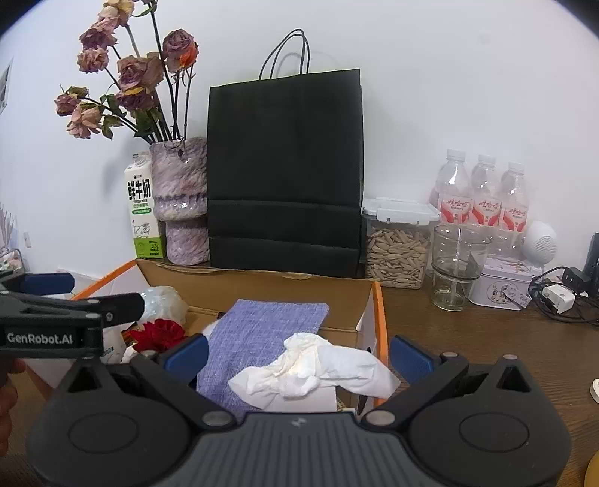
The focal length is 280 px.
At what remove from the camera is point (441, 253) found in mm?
375

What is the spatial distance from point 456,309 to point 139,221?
2.023 feet

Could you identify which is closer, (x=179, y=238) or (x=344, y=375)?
(x=344, y=375)

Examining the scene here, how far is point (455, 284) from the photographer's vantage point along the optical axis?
35.6 cm

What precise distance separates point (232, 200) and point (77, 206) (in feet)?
2.356

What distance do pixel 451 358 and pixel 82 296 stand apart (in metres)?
0.353

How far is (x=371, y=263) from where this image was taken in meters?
0.418

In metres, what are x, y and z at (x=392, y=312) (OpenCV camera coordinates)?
(0.125, 0.057, 0.364)

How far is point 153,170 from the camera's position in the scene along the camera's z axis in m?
0.440

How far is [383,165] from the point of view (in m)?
0.454

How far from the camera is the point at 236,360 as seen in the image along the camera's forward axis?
0.202 m

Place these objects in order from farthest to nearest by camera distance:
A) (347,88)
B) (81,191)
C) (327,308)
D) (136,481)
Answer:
(81,191) > (347,88) > (327,308) > (136,481)

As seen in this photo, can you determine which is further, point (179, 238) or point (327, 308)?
point (179, 238)

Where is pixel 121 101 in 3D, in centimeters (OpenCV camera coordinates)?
(-28.1, -26.5, 30.9)

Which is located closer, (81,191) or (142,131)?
(142,131)

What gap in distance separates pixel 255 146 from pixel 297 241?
0.531 ft

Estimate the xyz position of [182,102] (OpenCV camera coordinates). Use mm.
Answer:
(-239, -338, 451)

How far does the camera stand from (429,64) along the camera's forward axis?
34.9 cm

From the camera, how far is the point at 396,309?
369 millimetres

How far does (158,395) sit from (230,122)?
1.399 ft

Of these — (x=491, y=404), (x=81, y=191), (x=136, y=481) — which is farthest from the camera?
(x=81, y=191)

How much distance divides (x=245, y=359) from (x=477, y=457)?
0.597ft

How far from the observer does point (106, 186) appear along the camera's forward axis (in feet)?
2.093
